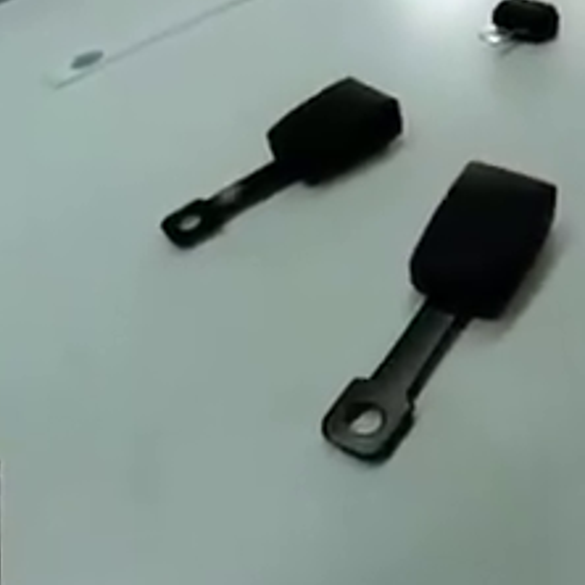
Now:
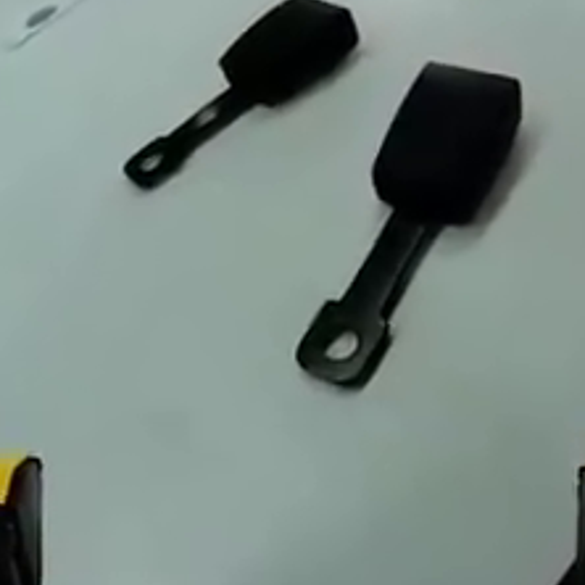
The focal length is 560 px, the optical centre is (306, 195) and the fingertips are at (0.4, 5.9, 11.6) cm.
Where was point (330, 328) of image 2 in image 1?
[356, 404]
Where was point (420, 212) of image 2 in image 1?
[451, 303]
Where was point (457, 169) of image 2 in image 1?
[491, 267]
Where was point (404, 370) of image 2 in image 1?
[426, 448]
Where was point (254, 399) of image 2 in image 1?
[270, 465]
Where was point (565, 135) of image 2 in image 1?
out of view
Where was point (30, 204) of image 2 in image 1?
[59, 244]
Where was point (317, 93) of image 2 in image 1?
[357, 177]
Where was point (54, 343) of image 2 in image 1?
[68, 383]
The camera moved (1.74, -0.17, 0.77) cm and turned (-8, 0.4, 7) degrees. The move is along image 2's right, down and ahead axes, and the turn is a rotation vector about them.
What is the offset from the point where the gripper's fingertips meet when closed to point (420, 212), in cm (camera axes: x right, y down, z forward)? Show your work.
Match in image 1: (451, 303)
Lens distortion: too large to triangulate
Depth by eye: about 22.8 cm
Right of the camera = (x - centre x) * depth / focal length = (420 - 306) * 22.8 / 560 = 4.6 cm
Down from the camera = (y - centre y) * depth / focal length = (212 - 195) * 22.8 / 560 = 0.7 cm
Offset = (right, down, depth) - fingertips = (4.6, 0.7, 22.8) - (0.4, 5.9, 11.6) = (4.2, -5.2, 11.2) cm
Between the fingers? no
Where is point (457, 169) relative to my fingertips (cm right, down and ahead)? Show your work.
Match in image 1: (491, 267)
Lens distortion: too large to triangulate
Depth by eye: about 22.6 cm
Right of the camera: about 6.3 cm
Down from the camera: about -1.1 cm
Offset = (right, down, depth) - fingertips = (6.3, -1.1, 22.6) - (0.4, 5.9, 11.6) = (5.9, -7.0, 11.0) cm
Between the fingers? no
